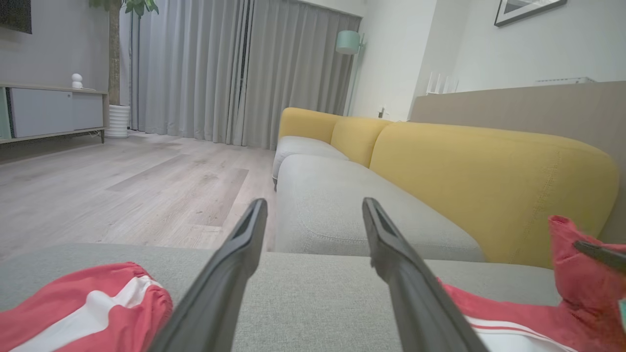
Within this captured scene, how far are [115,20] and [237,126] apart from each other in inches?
66.69

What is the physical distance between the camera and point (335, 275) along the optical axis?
35.3 cm

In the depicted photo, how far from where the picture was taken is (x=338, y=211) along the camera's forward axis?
0.662 meters

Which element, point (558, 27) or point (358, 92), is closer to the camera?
point (558, 27)

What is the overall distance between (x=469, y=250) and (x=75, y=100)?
278.8 cm

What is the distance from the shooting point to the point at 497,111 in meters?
1.089

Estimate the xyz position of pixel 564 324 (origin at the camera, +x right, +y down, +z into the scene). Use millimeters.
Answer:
(314, 172, 277)

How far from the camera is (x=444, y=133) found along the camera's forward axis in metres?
1.014

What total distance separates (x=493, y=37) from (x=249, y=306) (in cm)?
200.8

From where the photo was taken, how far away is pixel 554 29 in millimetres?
1093

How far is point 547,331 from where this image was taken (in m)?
0.268

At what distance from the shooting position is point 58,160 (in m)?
1.625

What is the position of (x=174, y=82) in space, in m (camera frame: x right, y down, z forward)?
(-1.863, -1.402, 3.164)

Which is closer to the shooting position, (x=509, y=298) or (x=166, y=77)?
(x=509, y=298)

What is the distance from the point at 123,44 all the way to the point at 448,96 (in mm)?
3689

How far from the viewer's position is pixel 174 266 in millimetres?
322

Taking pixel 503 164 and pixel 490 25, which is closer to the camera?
pixel 503 164
